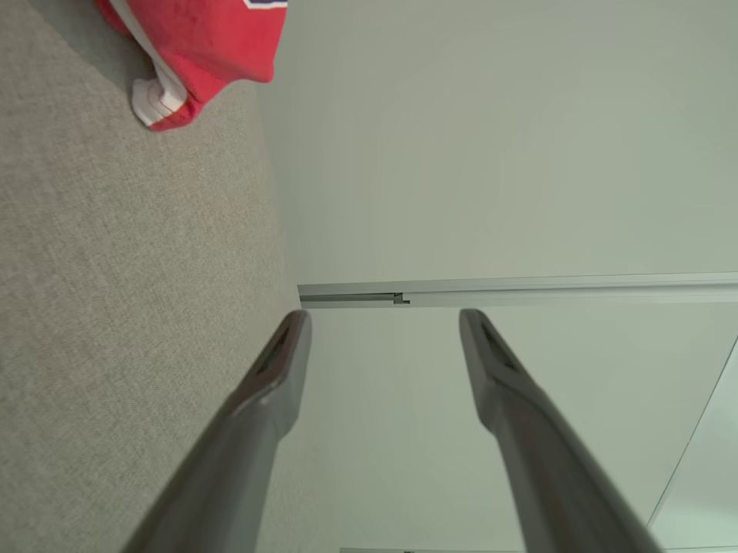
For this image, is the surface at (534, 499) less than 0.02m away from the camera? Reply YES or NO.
NO
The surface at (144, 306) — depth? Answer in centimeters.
approximately 18.3cm
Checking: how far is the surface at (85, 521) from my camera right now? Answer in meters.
approximately 0.143m
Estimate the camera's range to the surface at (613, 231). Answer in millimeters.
approximately 658mm
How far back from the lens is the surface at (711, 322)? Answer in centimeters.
approximately 71.2cm
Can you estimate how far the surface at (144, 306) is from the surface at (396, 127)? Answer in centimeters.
approximately 55.7cm
